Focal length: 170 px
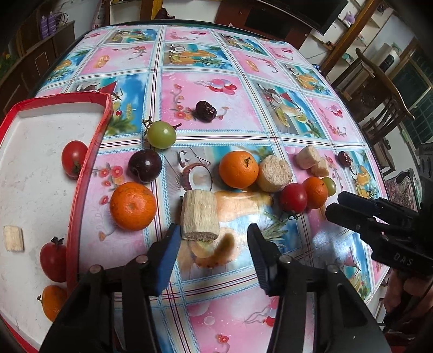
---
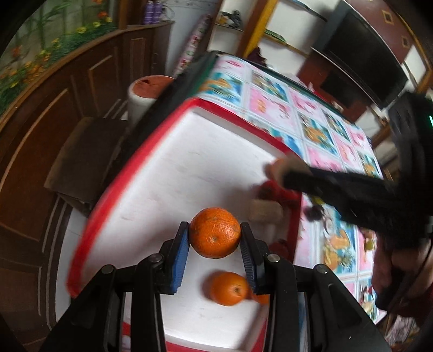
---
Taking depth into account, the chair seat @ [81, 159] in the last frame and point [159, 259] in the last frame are 58.8 cm apart.
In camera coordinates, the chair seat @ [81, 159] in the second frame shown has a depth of 44.5 cm.
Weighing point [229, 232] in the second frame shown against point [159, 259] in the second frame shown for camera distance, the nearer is point [159, 259] in the second frame shown.
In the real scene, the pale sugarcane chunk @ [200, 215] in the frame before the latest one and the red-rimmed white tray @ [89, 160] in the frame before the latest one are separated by 10.3 cm, point to point.
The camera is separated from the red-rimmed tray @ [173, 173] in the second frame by 19.3 cm.
